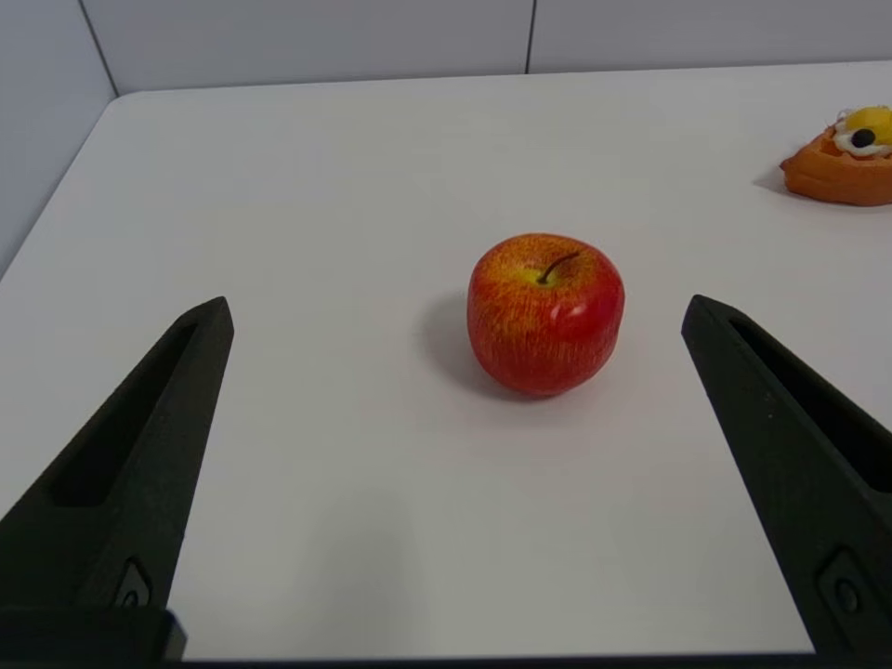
**I'm about to grab the apple. How wide is it?**
~7.4 cm

**Tell me the distance from the camera to the apple.**
~27.7 cm

